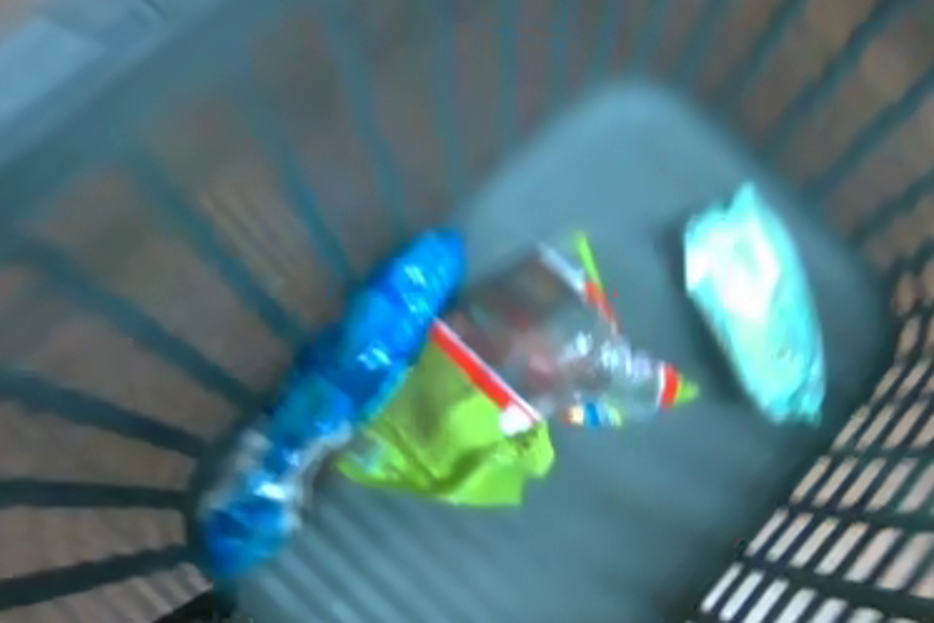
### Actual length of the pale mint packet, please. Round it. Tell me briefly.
About 12 centimeters.

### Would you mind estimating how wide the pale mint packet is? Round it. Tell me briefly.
Approximately 5 centimeters.

